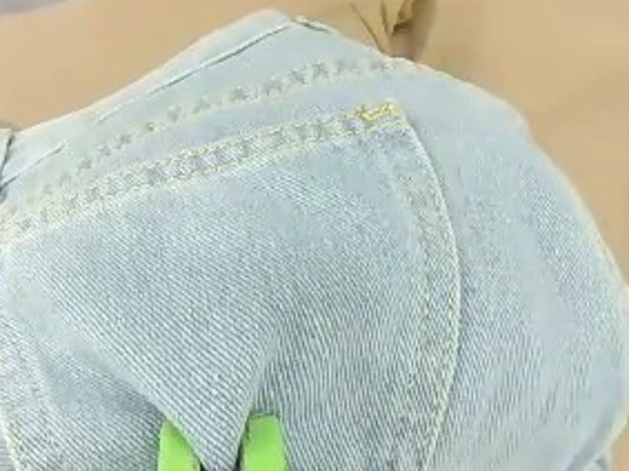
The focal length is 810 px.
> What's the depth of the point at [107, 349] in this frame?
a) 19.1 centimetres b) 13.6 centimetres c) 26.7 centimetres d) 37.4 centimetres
b)
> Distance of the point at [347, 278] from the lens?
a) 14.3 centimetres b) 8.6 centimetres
a)
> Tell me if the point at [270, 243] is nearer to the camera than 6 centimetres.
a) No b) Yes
a)
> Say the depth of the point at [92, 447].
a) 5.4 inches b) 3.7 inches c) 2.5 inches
a)
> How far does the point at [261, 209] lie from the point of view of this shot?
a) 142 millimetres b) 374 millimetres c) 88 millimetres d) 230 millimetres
a)
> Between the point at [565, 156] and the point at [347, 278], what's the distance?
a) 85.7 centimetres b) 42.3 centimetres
b)
